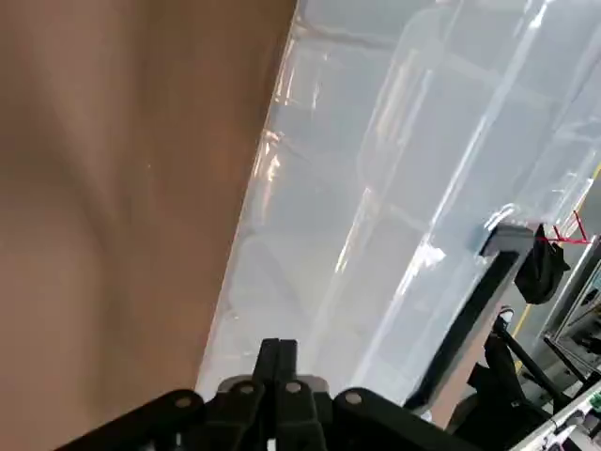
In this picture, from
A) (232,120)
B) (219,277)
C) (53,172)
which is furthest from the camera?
(219,277)

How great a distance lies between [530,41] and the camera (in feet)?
0.562

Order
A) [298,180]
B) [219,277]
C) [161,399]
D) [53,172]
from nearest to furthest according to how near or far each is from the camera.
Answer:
[161,399]
[53,172]
[298,180]
[219,277]

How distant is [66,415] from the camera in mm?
229

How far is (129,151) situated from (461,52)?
168mm

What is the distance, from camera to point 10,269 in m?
0.171

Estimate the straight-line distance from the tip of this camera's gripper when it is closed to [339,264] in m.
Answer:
0.080

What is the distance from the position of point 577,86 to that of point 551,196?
6.6 cm

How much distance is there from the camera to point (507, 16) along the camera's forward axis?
169 mm

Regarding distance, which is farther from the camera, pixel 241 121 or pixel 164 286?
pixel 164 286

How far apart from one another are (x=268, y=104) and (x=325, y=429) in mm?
158

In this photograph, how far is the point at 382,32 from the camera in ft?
0.586

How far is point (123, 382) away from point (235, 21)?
0.228m

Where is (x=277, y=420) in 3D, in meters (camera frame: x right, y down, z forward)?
(-0.006, 0.049, 0.093)

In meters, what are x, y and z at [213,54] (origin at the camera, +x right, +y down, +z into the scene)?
(-0.041, -0.080, 0.167)

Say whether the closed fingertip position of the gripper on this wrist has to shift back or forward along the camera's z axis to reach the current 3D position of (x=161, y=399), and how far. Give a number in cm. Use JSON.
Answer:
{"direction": "back", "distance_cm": 5.2}

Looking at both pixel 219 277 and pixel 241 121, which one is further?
pixel 219 277

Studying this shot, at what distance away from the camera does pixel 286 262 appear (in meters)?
0.226

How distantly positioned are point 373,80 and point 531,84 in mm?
78

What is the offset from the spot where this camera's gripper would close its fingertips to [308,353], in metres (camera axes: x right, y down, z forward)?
(0.013, 0.030, 0.086)

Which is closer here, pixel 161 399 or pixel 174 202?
pixel 161 399

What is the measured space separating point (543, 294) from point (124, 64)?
1.851 meters

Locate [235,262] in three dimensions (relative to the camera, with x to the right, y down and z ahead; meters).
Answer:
(-0.042, 0.022, 0.231)

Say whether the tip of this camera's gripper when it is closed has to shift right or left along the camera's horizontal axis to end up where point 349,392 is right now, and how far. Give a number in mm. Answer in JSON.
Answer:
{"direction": "right", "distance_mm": 23}

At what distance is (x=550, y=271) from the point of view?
1.587 meters

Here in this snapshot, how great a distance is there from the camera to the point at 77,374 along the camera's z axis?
21.8cm

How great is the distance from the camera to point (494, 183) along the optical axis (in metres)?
0.200
